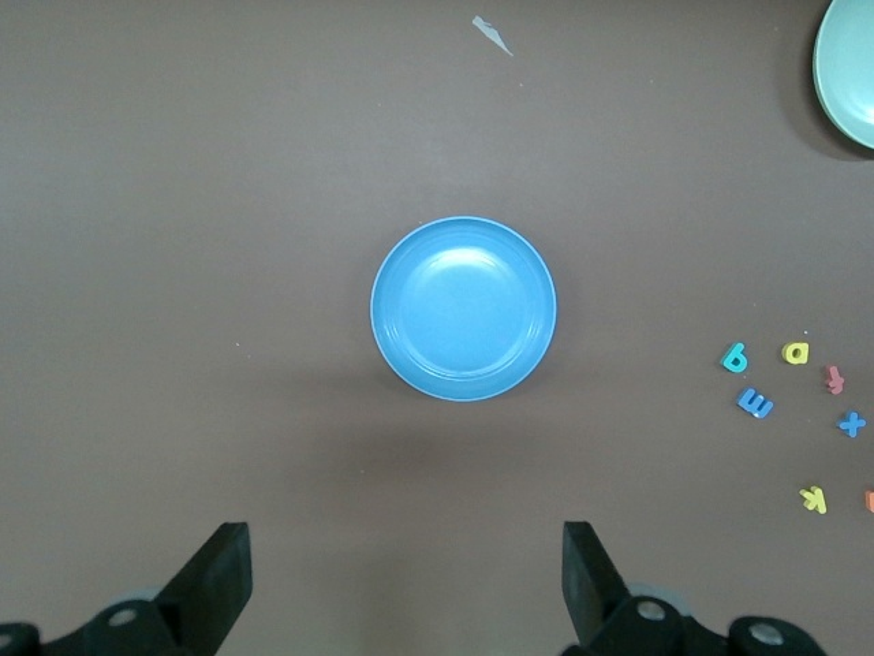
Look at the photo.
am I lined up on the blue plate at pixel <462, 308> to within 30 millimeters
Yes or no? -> no
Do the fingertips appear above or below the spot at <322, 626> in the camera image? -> In the camera image, the fingertips are above the spot at <322, 626>.
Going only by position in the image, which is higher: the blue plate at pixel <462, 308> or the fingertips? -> The blue plate at pixel <462, 308> is higher in the image.
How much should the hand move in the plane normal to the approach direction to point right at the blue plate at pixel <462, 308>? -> In the gripper's own frame, pointing the fingers straight at the blue plate at pixel <462, 308> calls for a shift of 3.3 centimeters to the right and 5.4 centimeters up.
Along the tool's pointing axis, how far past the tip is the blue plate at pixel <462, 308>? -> For the fingertips to be even with the blue plate at pixel <462, 308>, the arm must advance 42.2 centimeters.
